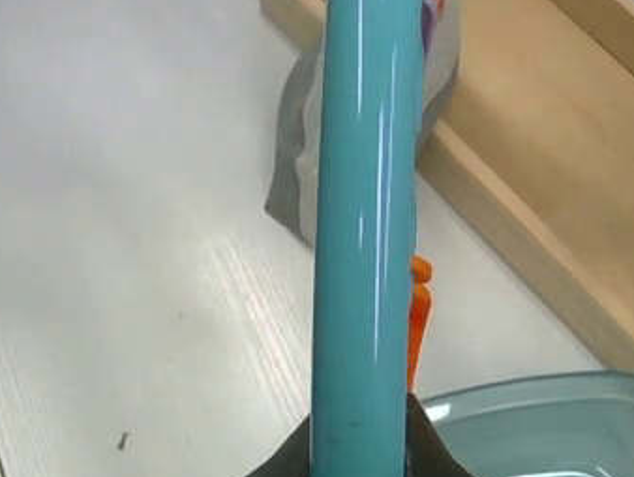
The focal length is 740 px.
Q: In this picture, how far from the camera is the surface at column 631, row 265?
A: 54.7 centimeters.
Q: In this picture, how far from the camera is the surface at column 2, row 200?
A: 55.6 centimeters.
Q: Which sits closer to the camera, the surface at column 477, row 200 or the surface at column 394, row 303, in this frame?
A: The surface at column 394, row 303.
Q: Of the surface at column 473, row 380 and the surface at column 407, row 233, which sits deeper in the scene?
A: The surface at column 473, row 380.
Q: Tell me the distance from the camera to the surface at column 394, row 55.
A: 9.4 centimeters.
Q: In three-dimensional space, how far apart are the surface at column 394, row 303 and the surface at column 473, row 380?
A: 43.3 centimeters.
